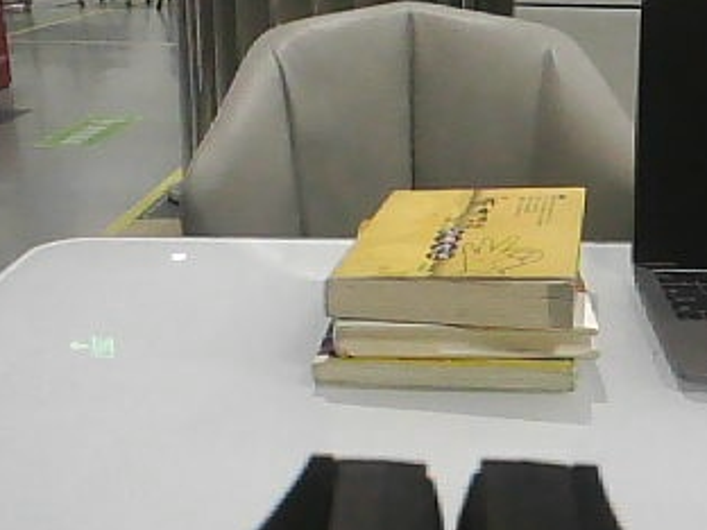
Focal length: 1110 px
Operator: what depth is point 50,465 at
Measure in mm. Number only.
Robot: 574
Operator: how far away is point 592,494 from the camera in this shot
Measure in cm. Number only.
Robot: 11
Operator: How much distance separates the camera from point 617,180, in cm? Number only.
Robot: 109
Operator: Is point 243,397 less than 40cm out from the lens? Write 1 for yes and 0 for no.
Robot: 0
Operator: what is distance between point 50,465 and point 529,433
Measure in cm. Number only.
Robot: 24
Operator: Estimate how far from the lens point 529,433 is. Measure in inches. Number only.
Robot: 23
